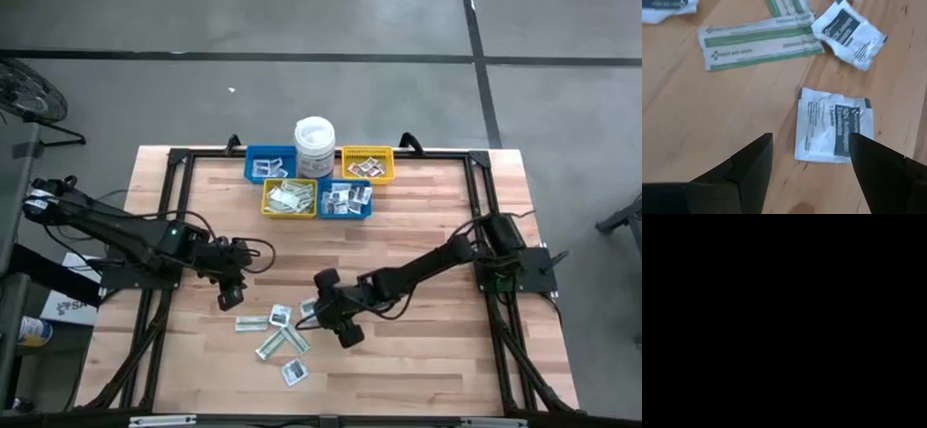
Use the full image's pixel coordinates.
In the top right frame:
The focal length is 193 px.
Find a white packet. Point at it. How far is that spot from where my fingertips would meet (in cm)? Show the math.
Where the fingertips would meet: pixel (815, 139), depth: about 10.9 cm
White packet: pixel (833, 126), depth: about 13.3 cm
Forward = object depth - fingertip depth = 13.3 - 10.9 = 2.4 cm
Right of the fingertips: about 1.6 cm
Down from the fingertips: about -0.5 cm
Straight-line distance = sqrt(forward^2 + right^2 + down^2) = sqrt(2.4^2 + 1.6^2 + (-0.5)^2) = 2.9 cm
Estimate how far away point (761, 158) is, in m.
0.08
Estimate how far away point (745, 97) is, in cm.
12.7
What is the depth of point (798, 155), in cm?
12.3
